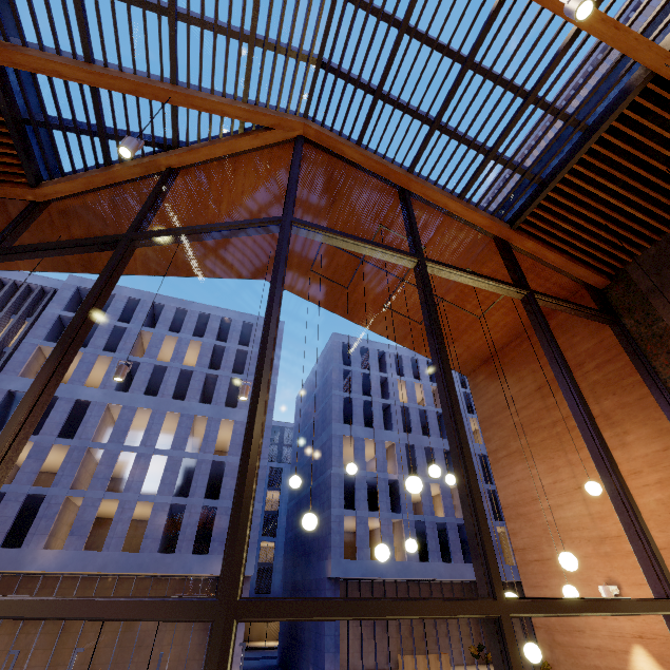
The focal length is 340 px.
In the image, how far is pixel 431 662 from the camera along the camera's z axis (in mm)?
26307

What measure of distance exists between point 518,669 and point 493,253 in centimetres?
629

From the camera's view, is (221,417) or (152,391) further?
(152,391)

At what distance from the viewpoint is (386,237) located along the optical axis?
7242mm

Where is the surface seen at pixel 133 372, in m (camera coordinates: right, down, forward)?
(-17.00, 3.19, 28.51)

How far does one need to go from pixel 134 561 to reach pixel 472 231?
25.1 metres

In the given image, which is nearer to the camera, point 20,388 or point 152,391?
point 20,388

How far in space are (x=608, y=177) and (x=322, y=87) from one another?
15.9 ft

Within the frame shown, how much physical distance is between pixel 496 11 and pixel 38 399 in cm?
700

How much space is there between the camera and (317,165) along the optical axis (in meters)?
6.56

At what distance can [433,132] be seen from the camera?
556cm

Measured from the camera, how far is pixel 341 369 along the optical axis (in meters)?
33.2

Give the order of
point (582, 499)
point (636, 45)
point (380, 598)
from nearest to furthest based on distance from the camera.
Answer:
point (380, 598) → point (636, 45) → point (582, 499)

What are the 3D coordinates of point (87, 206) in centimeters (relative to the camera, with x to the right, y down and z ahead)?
(-460, -239, 628)

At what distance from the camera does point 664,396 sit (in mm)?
5120

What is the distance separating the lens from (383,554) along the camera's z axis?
167 inches

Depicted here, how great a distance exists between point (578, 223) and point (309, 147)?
16.6 feet

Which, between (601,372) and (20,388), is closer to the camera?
(601,372)

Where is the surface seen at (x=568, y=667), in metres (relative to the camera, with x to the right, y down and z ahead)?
(3.90, 5.55, 5.63)

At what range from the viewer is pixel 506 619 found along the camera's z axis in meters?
2.49

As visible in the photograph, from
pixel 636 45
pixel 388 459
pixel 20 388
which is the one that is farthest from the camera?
pixel 388 459

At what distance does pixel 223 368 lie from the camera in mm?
29076

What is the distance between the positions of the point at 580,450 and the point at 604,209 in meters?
4.21
